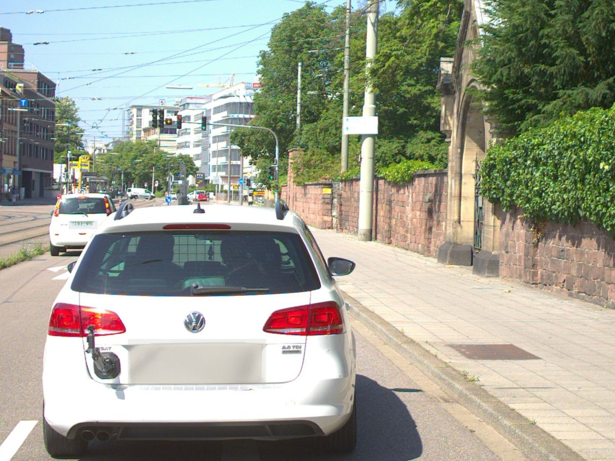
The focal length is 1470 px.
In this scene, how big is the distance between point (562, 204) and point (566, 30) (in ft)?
10.3

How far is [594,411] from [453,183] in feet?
67.3

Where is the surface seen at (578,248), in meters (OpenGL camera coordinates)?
(3.76, -0.25, -20.28)

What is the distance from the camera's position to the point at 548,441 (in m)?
8.48

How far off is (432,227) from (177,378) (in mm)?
26528

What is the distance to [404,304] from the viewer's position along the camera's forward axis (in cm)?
1882

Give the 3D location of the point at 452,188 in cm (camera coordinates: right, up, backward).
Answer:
(298, 86, -3010)

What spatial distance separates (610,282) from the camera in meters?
18.6

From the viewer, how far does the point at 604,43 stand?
21591 mm

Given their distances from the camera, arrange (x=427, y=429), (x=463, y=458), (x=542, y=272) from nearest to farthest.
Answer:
(x=463, y=458) < (x=427, y=429) < (x=542, y=272)

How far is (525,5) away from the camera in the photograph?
22.0m

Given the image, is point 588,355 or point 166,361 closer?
point 166,361

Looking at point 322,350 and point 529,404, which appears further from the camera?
point 529,404

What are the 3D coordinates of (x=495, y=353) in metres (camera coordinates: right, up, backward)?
(1.71, -1.11, -13.35)

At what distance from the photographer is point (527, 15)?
73.7ft

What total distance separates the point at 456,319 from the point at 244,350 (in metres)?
9.48

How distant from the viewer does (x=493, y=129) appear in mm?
25834

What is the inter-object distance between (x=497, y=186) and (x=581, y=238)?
15.0ft

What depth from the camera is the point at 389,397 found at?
11.0 m

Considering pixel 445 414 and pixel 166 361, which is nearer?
pixel 166 361

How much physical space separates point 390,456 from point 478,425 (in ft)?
4.51

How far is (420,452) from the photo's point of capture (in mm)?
8610

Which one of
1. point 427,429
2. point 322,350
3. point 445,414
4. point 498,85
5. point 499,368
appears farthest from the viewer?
point 498,85
